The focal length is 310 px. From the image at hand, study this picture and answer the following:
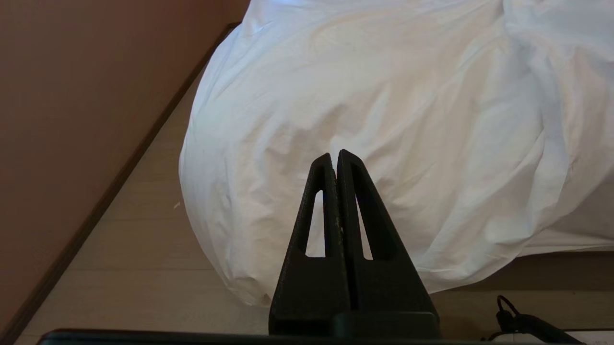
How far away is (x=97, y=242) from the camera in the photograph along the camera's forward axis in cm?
112.3

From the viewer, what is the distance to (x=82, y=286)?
39.81 inches

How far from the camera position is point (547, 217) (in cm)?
27.2

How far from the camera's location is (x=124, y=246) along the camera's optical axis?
1.091 metres

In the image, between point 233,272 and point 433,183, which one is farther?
point 233,272

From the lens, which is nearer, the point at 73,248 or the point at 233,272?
the point at 233,272

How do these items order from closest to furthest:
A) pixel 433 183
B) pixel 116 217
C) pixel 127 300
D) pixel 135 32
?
pixel 433 183 → pixel 127 300 → pixel 116 217 → pixel 135 32

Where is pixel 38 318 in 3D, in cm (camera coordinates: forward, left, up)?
(96.2, 83.3, -44.1)

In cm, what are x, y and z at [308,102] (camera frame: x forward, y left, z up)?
(39.9, -0.2, 9.4)

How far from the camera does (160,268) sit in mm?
1006

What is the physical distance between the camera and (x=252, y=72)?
0.483 m

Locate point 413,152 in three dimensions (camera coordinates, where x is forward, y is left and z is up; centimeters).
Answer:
(34.6, -11.8, 2.7)

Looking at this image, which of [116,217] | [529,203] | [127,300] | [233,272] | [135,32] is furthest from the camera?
[135,32]

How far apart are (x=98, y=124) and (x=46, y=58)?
27.6 centimetres

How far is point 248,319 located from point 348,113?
695 mm

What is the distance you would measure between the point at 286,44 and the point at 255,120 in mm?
158

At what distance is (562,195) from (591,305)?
2.187ft

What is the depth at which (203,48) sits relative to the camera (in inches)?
81.20

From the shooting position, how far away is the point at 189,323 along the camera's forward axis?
2.830 feet

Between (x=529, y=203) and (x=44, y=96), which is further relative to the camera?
(x=44, y=96)

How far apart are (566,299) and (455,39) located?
68.4 centimetres

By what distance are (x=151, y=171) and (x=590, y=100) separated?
1391 mm

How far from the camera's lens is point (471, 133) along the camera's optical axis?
35.2 centimetres
